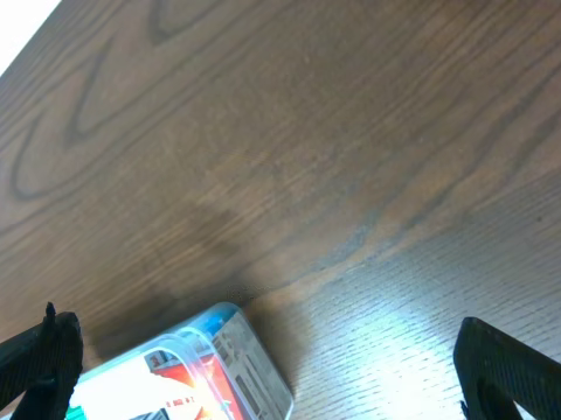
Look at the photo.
From this vantage point, how far off is the spot at 283,112 (cm)? Digits only. Answer: 29.2
Would the spot at 195,264 be more than 20 cm from the camera in this shot? Answer: yes
Distance from camera to the spot at 173,232 minus distance to the spot at 527,110: what is it (cm)? Digits only. Answer: 9.9
how far away is the spot at 390,365 from the camera in this shot
[cm] Digits only. Answer: 29.6
Measured from the camera, is the spot at 380,403 farther than the spot at 9,279? Answer: no
Please give distance of the spot at 173,232 from the spot at 390,365. [cm] Digits only. Answer: 21.3
